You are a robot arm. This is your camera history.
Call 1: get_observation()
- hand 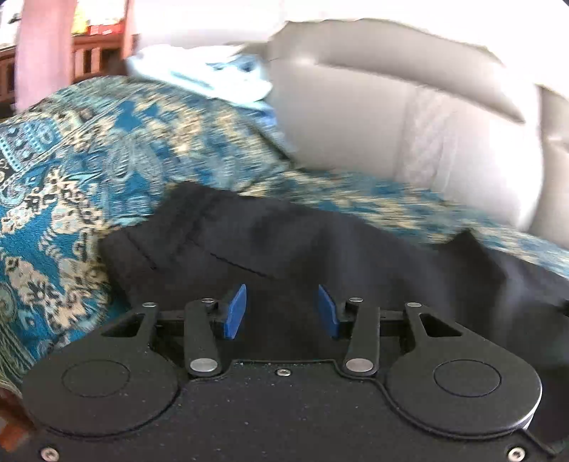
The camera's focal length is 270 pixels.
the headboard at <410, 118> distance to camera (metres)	0.446
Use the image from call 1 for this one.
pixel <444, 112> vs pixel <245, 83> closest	pixel <444, 112>
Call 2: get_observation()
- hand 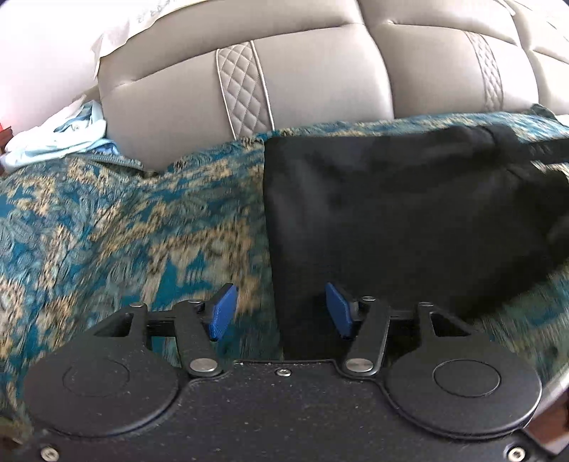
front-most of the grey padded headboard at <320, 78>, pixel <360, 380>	pixel <360, 380>
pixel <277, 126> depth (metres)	0.520
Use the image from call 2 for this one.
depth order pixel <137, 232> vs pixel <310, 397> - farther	pixel <137, 232>
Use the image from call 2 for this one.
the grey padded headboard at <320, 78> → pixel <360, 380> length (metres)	0.559
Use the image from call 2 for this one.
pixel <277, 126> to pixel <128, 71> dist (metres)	0.408
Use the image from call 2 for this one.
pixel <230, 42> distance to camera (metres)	0.489
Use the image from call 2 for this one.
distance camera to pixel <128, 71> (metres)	0.485
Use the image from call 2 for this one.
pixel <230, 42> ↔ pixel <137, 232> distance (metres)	0.464
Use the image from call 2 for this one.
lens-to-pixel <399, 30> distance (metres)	0.479
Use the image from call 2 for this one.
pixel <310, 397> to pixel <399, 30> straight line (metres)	0.725
